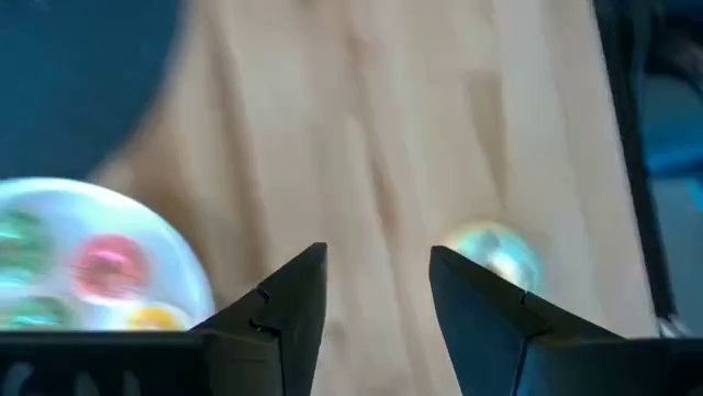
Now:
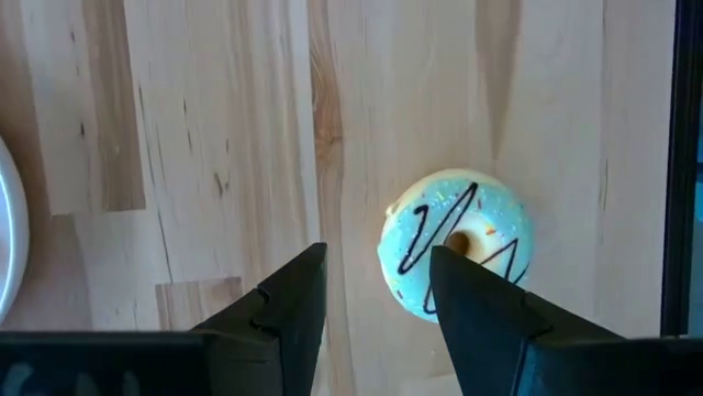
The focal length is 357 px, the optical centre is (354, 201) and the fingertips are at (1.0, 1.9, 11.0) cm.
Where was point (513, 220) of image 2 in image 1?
[525, 255]
